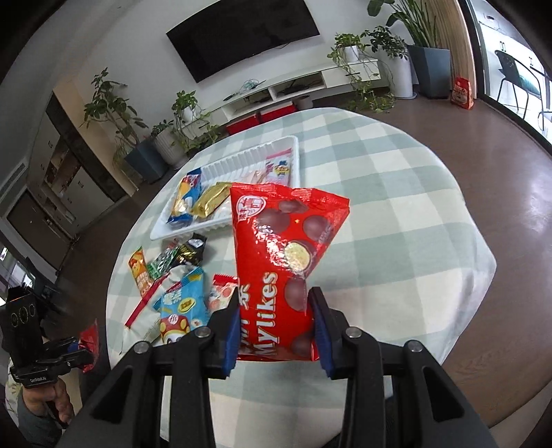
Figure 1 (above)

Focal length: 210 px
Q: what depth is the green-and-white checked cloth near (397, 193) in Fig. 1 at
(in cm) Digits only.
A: 21.6
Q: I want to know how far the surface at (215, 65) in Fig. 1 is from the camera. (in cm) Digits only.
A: 148.0
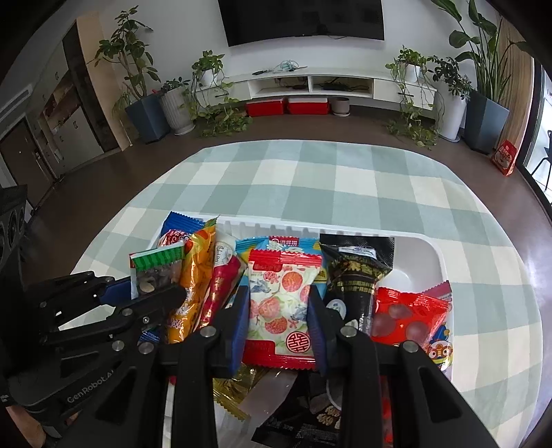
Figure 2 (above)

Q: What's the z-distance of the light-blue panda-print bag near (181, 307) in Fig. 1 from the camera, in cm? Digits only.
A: 18.8
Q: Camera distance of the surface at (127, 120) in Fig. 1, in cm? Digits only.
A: 169.7
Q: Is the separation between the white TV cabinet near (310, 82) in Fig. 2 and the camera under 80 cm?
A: no
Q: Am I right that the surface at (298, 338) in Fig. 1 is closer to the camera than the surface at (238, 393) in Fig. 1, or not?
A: yes
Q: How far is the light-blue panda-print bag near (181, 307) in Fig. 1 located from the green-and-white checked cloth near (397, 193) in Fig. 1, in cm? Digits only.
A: 26.7
